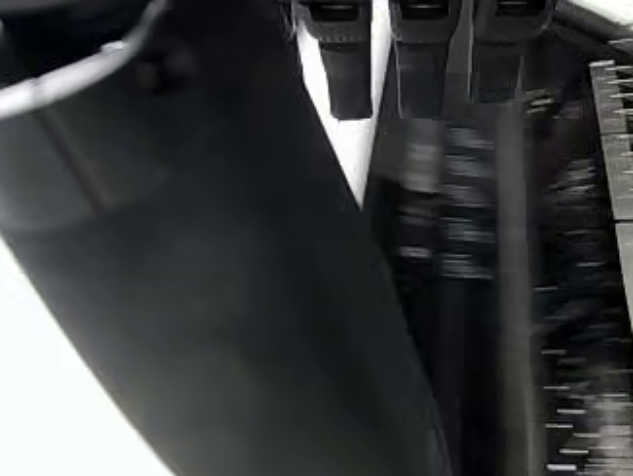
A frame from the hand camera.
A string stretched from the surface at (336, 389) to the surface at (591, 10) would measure 0.565 m.
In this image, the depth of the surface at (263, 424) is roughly 0.073 m.
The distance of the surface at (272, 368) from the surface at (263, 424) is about 0.008 m.
